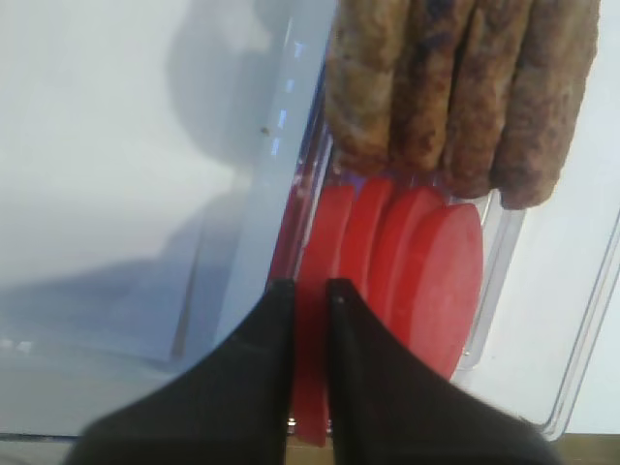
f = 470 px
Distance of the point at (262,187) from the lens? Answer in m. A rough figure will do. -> 0.19m
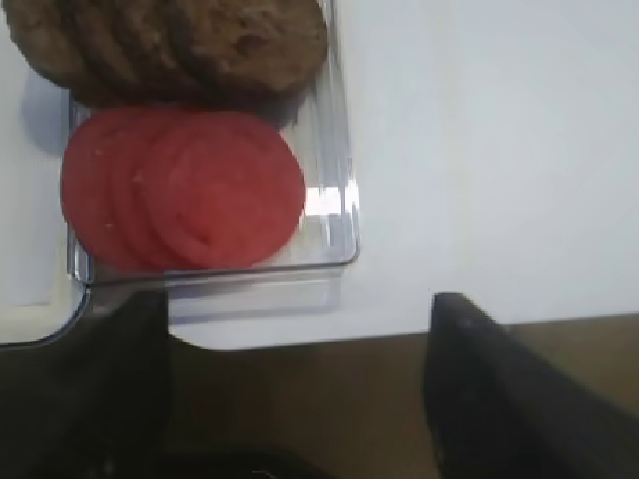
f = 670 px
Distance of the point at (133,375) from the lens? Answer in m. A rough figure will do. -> 0.10m
